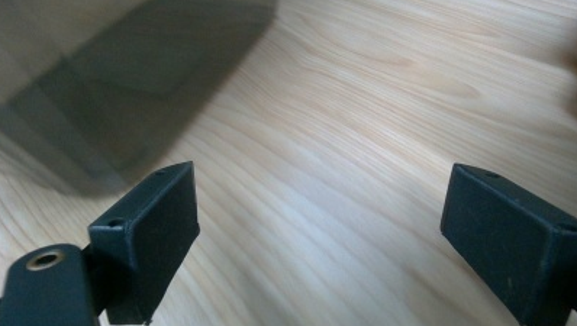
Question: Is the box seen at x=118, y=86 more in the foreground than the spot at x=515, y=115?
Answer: No.

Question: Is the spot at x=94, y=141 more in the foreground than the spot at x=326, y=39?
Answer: Yes.

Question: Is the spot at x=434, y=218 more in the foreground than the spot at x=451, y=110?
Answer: Yes.

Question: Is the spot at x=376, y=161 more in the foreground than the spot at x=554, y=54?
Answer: Yes.

